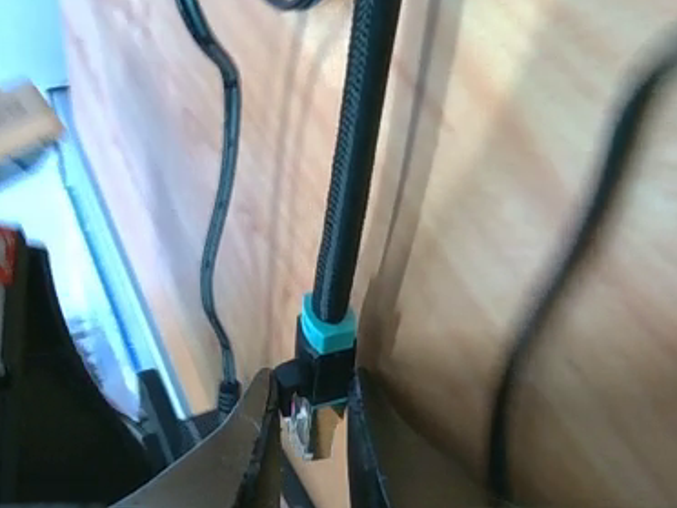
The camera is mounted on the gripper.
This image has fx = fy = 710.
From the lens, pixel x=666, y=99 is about 69 mm away.
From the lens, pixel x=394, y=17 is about 88 mm away.
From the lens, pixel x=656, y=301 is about 75 mm away.
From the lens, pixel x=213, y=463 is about 93 mm away.
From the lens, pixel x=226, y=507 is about 78 mm away.
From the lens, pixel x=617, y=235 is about 78 mm away.
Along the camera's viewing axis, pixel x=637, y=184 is 74 mm out.
